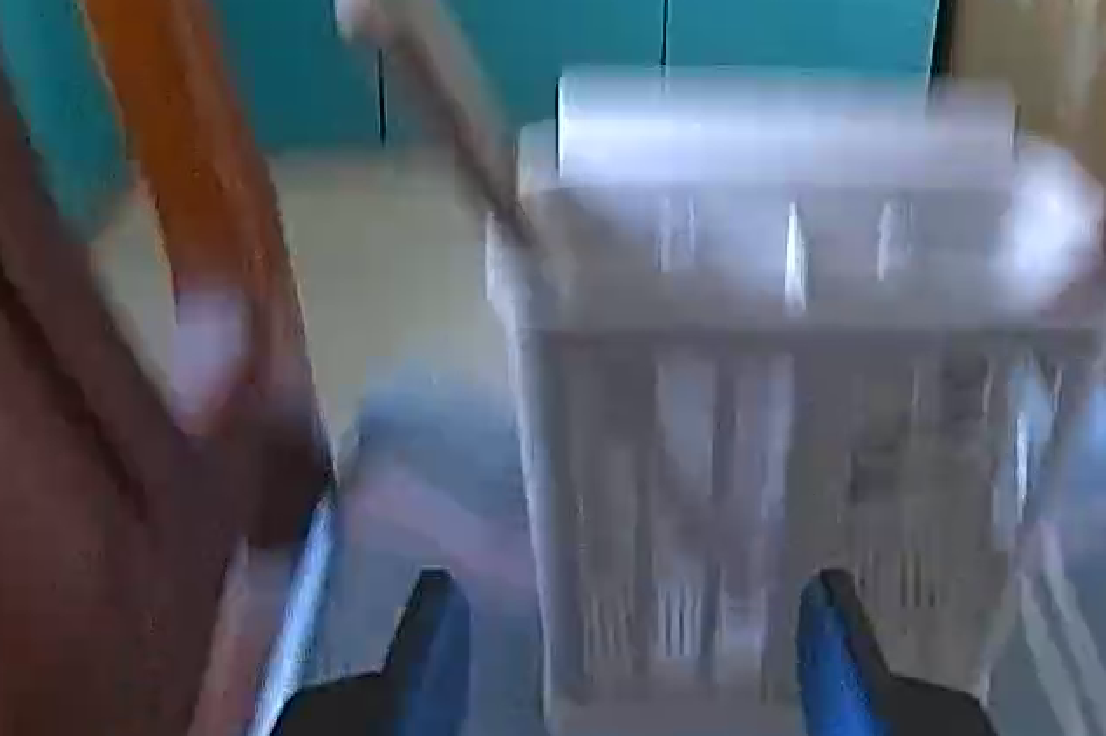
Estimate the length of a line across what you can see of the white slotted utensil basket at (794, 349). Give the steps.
True size ≈ 13.3 cm
Edge pixels: (521, 416), (1087, 390)
Size in the image = sqrt((1087 - 521)^2 + (416 - 390)^2) = 567 px
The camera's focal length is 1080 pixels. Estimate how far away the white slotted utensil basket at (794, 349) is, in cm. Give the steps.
Distance = focal length * true size / size in the image = 1080 * 13.3 / 567 = 25.3 cm
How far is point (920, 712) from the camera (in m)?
0.093
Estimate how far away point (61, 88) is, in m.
1.273
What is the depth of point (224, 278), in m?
0.321
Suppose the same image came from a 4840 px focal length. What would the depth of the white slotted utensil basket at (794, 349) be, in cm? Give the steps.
Distance = focal length * true size / size in the image = 4840 * 13.3 / 567 = 113.5 cm
